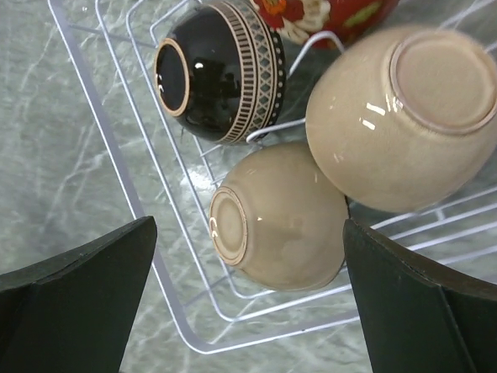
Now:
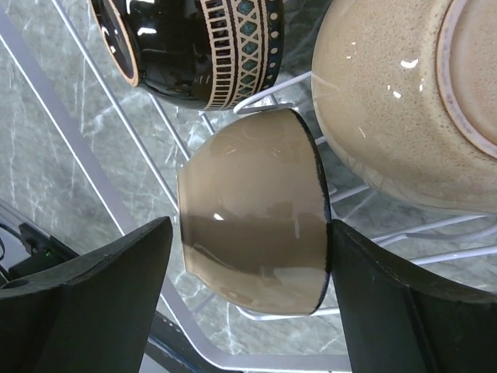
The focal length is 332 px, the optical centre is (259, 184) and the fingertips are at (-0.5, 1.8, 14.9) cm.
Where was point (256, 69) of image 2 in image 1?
[264, 115]
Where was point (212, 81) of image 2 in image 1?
[235, 117]
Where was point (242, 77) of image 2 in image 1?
[254, 118]
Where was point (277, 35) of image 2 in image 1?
[280, 96]
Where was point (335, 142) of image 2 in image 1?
[321, 165]
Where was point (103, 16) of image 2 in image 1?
[161, 68]
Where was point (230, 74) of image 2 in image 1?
[248, 115]
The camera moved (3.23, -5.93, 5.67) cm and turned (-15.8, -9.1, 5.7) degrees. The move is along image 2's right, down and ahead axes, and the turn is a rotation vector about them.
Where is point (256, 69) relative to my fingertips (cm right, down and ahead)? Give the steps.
In image 1: (264, 115)
Lens distortion: small
Corrected for the turn = (264, 115) rotated by (15.8, 9.1, -5.7) degrees = (308, 6)
Disparity in y = 6 − 69 = -63 px
Pixels from centre = 6 − 184 = -178 px
Depth = (focal length × move down − pixels from centre × move ahead) ÷ disparity = (332 × (-5.93) − (-178) × 5.67) ÷ (-63) = (-1968.76 − (-1009.26)) ÷ (-63) = -959.5 ÷ (-63) = 15.2 cm
Right of the camera = (x − centre x) × depth ÷ focal length = (256 − 259) × 15.2 ÷ 332 = -0.1 cm
Down from the camera = (y − centre y) × depth ÷ focal length = (69 − 184) × 15.2 ÷ 332 = -5.3 cm
Offset = (right, down, depth) − fingertips = (-0.1, -5.3, 15.2) − (-0.5, 1.8, 14.9) = (0.4, -7.1, 0.3) cm
Between the fingers? no
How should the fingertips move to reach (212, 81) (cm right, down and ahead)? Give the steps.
In image 1: (235, 117)
Lens distortion: small
Corrected for the turn = (235, 117) rotated by (15.8, 9.1, -5.7) degrees = (276, 14)
Disparity in y = 14 − 81 = -67 px
Pixels from centre = 14 − 184 = -170 px
Depth = (focal length × move down − pixels from centre × move ahead) ÷ disparity = (332 × (-5.93) − (-170) × 5.67) ÷ (-67) = (-1968.76 − (-963.9)) ÷ (-67) = -1004.86 ÷ (-67) = 15.0 cm
Right of the camera = (x − centre x) × depth ÷ focal length = (212 − 259) × 15.0 ÷ 332 = -2.1 cm
Down from the camera = (y − centre y) × depth ÷ focal length = (81 − 184) × 15.0 ÷ 332 = -4.7 cm
Offset = (right, down, depth) − fingertips = (-2.1, -4.7, 15.0) − (-0.5, 1.8, 14.9) = (-1.6, -6.5, 0.1) cm
Between the fingers? no
